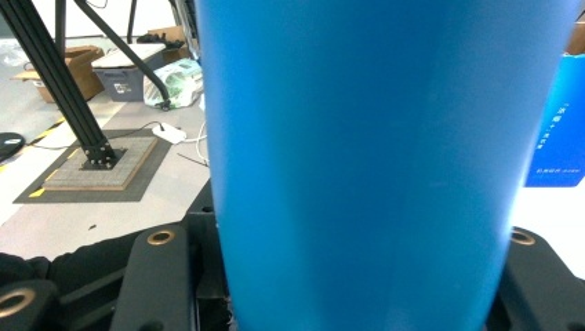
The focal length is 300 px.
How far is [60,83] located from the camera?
1.256 meters

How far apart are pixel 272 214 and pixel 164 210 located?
4.540 feet

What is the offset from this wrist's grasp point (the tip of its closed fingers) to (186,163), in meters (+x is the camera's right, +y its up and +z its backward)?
(-0.558, 0.015, -1.456)

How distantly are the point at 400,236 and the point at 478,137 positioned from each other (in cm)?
1.8

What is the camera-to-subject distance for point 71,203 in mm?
1377

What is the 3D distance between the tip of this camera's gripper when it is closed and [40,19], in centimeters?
151.5

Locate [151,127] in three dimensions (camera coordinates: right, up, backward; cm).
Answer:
(-87.9, 23.4, -186.6)

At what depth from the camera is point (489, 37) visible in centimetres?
3.6

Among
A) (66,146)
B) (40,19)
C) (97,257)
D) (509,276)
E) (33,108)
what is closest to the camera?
(509,276)

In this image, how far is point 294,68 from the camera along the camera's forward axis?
3.9 centimetres

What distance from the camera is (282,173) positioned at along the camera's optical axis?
0.046 meters

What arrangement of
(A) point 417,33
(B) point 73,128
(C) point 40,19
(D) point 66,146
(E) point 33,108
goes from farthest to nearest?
(E) point 33,108
(D) point 66,146
(B) point 73,128
(C) point 40,19
(A) point 417,33

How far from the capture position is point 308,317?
56 millimetres

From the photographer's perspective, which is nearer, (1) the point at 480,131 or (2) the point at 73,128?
(1) the point at 480,131

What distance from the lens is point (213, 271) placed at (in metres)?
0.080

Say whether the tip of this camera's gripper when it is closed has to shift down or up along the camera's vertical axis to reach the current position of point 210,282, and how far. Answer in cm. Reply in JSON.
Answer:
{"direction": "down", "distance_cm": 2.5}

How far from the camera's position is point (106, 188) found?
143.6 centimetres

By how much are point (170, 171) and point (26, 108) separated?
64.76 inches

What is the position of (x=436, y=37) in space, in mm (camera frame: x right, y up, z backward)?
(17, 15, -35)

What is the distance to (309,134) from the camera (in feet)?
0.139

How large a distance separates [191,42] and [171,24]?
630 mm

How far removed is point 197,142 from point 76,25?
2.612 metres

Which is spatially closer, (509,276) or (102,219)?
(509,276)

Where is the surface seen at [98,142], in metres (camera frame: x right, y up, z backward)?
(-0.972, 0.112, -1.498)

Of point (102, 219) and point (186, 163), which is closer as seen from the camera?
point (102, 219)

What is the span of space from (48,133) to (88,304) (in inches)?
95.35

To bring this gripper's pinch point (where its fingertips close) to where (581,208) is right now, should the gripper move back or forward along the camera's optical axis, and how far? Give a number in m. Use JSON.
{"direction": "forward", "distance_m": 0.224}
